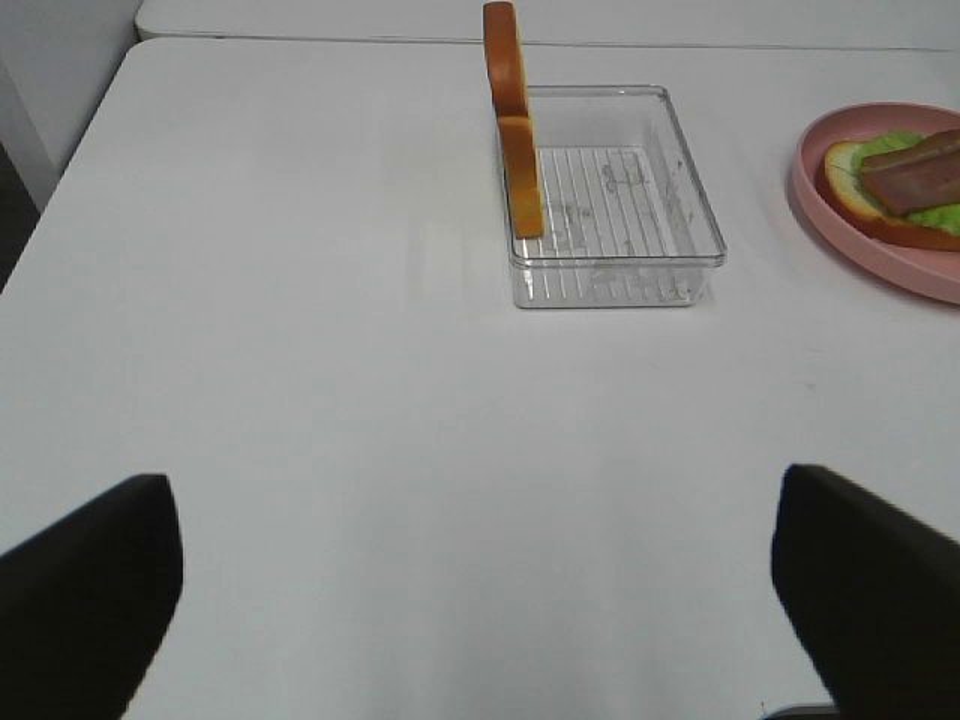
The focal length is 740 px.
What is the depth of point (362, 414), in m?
0.425
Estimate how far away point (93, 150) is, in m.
0.571
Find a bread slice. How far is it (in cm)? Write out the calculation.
Position in the image: (842, 191)
Endpoints: (826, 156), (924, 248)
Size in the image = sqrt((924 - 826)**2 + (248 - 156)**2) = 134 px
True size ~ 9.7 cm
Depth = focal length * true size / size in the image = 740 * 9.7 / 134 = 53.6 cm
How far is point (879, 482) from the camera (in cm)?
40.8
